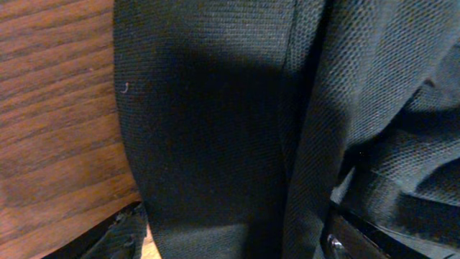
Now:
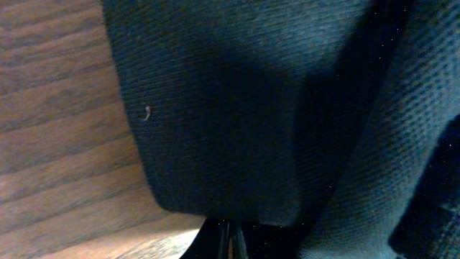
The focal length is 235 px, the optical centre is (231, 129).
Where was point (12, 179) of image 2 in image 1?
[87, 191]
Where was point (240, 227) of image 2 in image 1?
on the gripper
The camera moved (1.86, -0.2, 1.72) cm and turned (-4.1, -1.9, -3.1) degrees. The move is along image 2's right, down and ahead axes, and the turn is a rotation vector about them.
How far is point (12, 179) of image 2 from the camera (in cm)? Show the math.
In image 1: (87, 191)
Lens distortion: small
Without the rotation = (87, 191) rotated by (4.1, 1.9, 3.1) degrees = (97, 165)
Shift in x = 97 - 12 = 85 px
Pixels from centre = 97 - 231 = -134 px
Depth = (focal length · move right - pixels from centre · move ahead) / shift = (235 · 1.86 - (-134) · 1.72) / 85 = (437.1 - (-230.48)) / 85 = 667.58 / 85 = 7.9 cm
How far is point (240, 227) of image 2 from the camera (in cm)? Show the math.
In image 1: it moves with the camera, so can't triangulate
Depth by eye ≈ 7.3 cm
